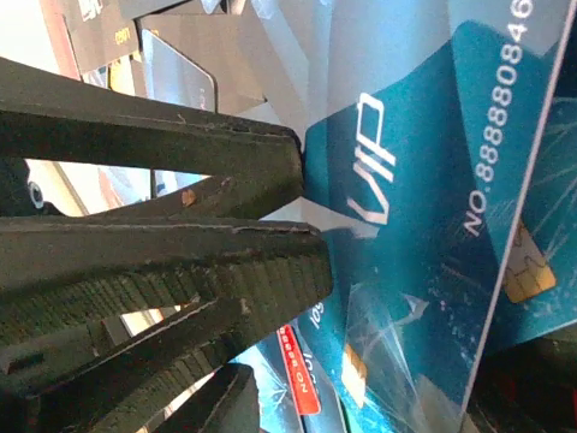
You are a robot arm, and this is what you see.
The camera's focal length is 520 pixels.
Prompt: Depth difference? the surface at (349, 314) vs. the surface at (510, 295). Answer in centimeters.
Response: Approximately 2.8 centimetres.

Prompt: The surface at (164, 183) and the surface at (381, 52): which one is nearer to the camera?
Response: The surface at (381, 52) is nearer the lens.

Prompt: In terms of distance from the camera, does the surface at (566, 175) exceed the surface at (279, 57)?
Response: no

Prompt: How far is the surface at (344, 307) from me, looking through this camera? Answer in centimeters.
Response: The depth is 9.8 centimetres.

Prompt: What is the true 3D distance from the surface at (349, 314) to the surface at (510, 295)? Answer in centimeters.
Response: Estimated: 3.5 centimetres.

